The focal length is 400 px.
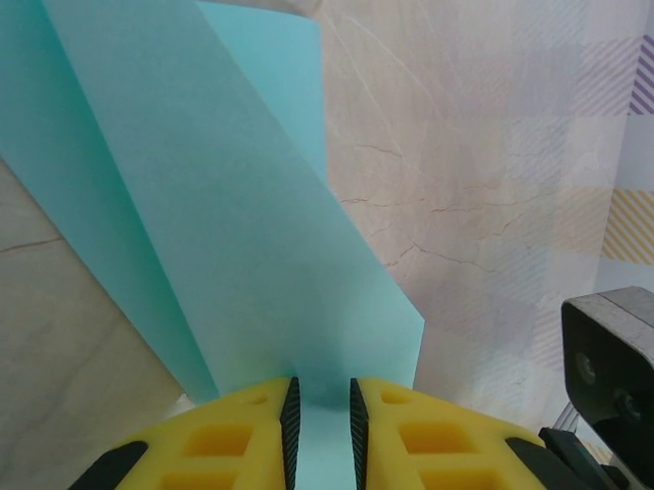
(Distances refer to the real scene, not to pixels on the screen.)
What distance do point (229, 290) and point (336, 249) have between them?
0.096ft

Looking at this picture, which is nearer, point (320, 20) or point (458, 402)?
point (320, 20)

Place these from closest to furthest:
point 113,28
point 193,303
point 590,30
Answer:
1. point 113,28
2. point 193,303
3. point 590,30

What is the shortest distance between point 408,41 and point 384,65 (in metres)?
0.015

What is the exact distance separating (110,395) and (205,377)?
2.1 cm

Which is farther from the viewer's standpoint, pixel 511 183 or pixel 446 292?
pixel 511 183

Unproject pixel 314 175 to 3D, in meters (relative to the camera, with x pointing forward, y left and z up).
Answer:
(0.097, 0.002, 0.017)

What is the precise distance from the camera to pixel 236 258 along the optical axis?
0.299 feet

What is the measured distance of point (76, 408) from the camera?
0.077 metres

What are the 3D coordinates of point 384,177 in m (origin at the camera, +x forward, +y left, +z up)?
(0.134, -0.021, 0.023)

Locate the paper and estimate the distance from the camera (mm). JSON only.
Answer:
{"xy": [235, 203], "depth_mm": 88}

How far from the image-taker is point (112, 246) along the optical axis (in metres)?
0.076

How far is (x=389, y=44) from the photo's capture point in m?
0.124

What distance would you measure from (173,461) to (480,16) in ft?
0.602

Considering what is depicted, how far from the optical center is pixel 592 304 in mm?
123

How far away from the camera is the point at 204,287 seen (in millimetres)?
89

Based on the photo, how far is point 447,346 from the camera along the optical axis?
0.646 feet

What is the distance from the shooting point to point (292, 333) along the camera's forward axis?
0.101 m
